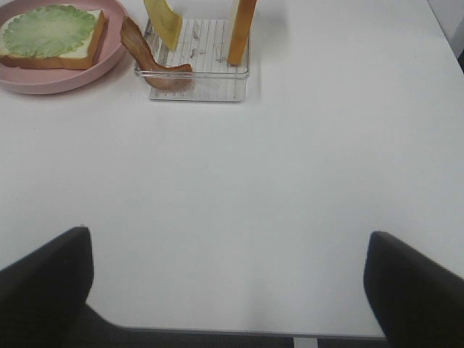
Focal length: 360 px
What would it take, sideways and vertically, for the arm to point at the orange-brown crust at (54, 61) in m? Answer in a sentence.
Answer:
Move 0.217 meters left and 0.025 meters up.
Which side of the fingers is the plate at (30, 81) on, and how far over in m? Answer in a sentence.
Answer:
That's 0.248 meters left.
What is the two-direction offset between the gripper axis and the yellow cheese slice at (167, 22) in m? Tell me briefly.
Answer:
0.080 meters left and 0.072 meters up, roughly.
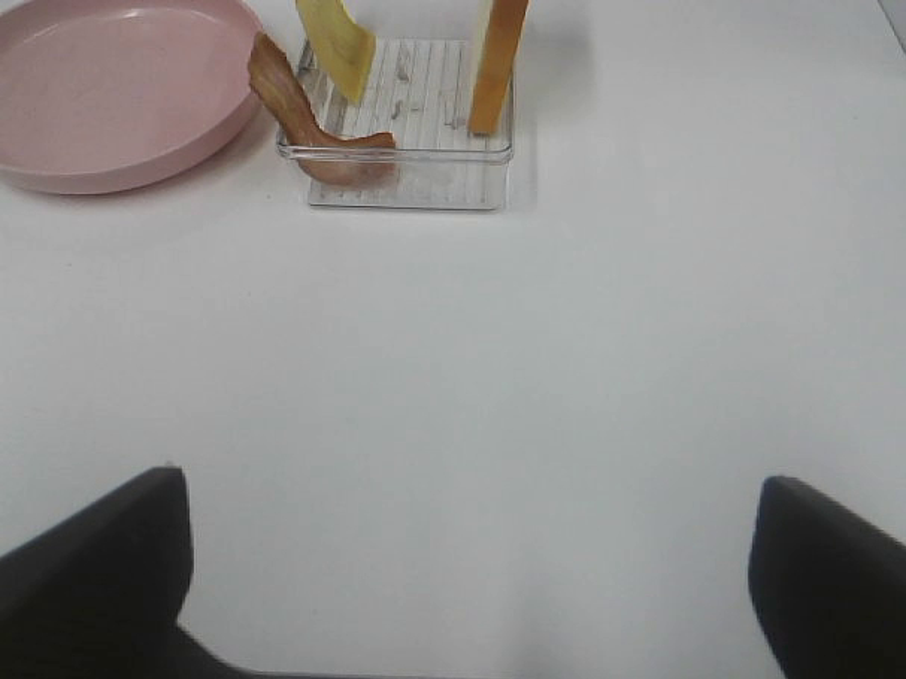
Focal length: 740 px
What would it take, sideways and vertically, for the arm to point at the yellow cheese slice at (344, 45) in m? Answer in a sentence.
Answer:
Move 0.080 meters left and 0.072 meters up.
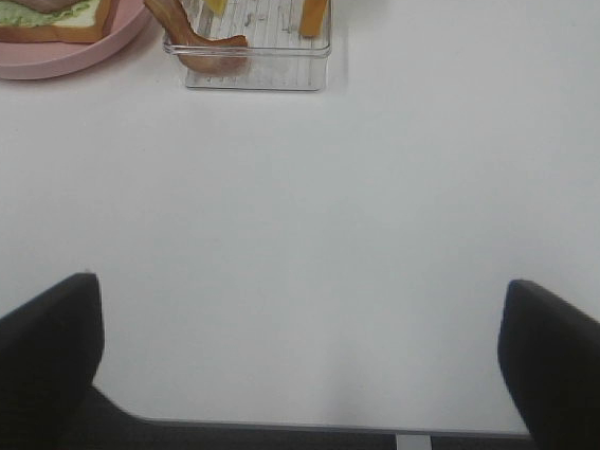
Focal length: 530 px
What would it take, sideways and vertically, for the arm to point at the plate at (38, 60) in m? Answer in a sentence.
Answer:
Move 0.224 meters left and 0.002 meters up.
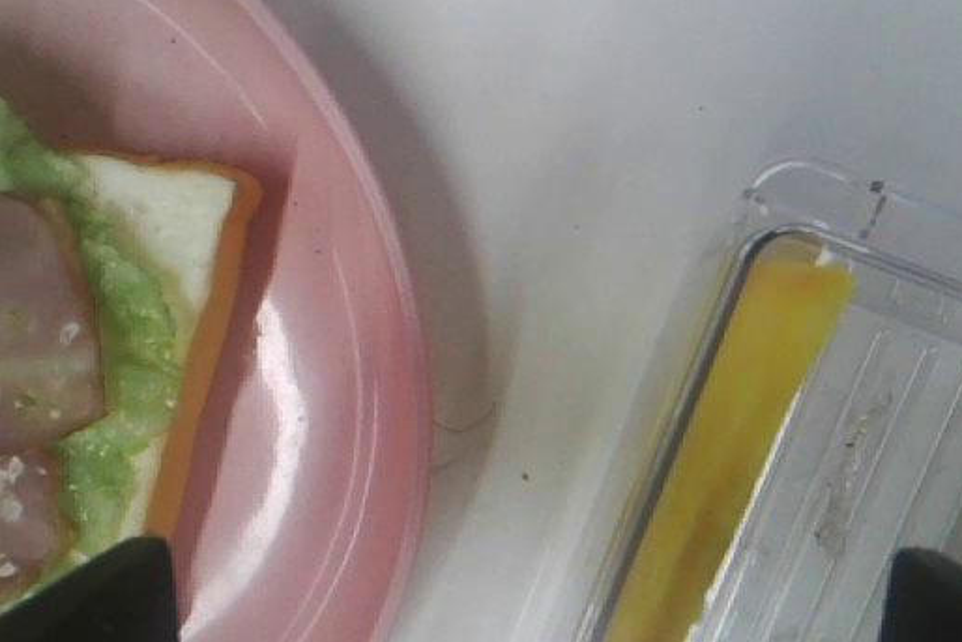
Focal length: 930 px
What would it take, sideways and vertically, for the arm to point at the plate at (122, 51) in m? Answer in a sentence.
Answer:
Move 0.076 meters left and 0.065 meters up.
